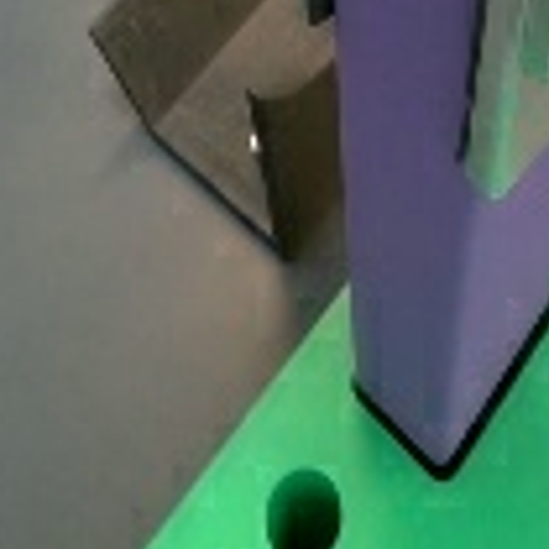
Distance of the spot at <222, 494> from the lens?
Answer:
approx. 242 mm
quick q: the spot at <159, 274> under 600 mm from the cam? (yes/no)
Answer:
yes
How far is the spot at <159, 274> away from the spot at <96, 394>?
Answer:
approx. 43 mm
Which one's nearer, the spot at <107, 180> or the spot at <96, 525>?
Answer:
the spot at <96, 525>
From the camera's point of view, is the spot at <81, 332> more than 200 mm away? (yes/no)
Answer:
yes
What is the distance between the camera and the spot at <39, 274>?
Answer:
approx. 341 mm
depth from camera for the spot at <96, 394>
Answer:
approx. 316 mm
